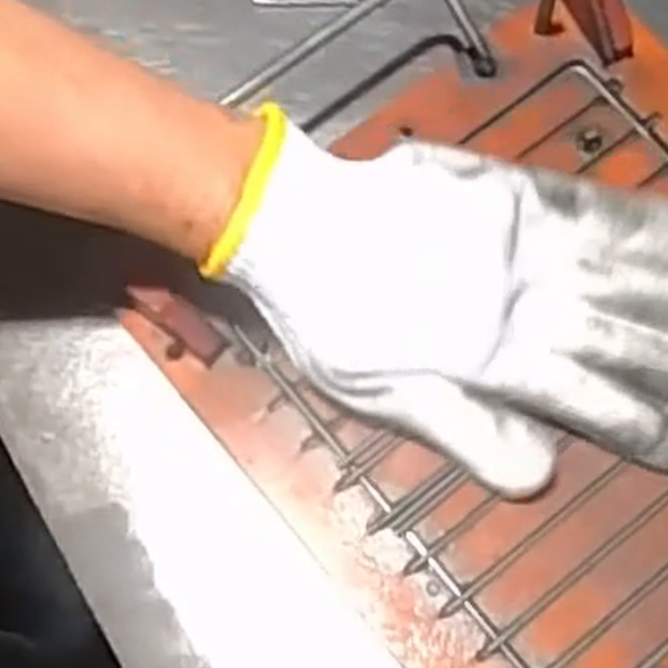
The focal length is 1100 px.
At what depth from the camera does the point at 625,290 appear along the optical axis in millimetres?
403

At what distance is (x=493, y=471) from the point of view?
386 mm

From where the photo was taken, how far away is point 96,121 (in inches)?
13.71

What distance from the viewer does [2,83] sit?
1.092 ft

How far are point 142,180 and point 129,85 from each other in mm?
30

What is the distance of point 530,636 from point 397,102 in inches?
8.82

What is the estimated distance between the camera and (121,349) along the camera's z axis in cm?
44.4

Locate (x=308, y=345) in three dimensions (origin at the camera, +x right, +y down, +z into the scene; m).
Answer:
(-0.008, 0.005, 0.386)

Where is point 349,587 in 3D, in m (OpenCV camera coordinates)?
(0.006, 0.093, 0.395)

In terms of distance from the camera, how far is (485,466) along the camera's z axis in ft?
1.27

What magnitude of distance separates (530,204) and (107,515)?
196 mm

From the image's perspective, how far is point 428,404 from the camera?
0.39m

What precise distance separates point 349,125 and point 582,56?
3.96 inches

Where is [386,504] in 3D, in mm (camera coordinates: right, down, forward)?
(20, 63, 403)

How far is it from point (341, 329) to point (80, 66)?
0.382 feet

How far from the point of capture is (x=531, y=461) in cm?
38.5

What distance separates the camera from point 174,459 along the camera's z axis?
429 mm
